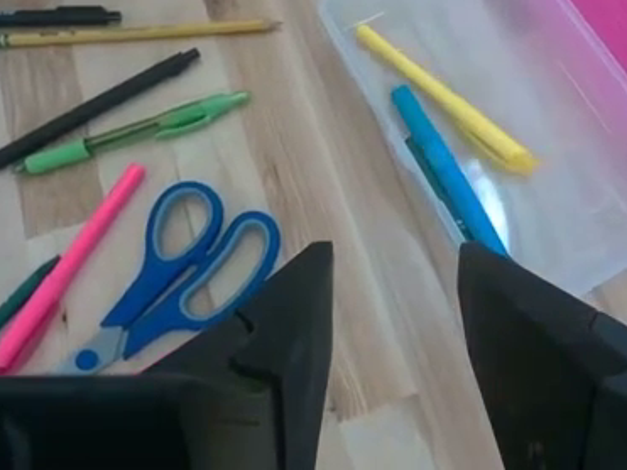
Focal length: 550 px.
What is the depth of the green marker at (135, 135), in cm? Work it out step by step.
Real span ≈ 13.3 cm
Endpoints: (25, 172), (248, 98)
Span in the image = √((248 - 25)² + (172 - 98)²) = 235 px
Distance = focal length × real span / span in the image = 550 × 13.3 / 235 = 31.1 cm
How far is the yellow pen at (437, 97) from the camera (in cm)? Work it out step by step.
Real span ≈ 13.6 cm
Endpoints: (357, 33), (531, 172)
Span in the image = √((531 - 357)² + (172 - 33)²) = 223 px
Distance = focal length × real span / span in the image = 550 × 13.6 / 223 = 33.5 cm
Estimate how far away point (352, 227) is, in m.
0.312
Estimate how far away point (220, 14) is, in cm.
35.5
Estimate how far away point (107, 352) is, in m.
0.282
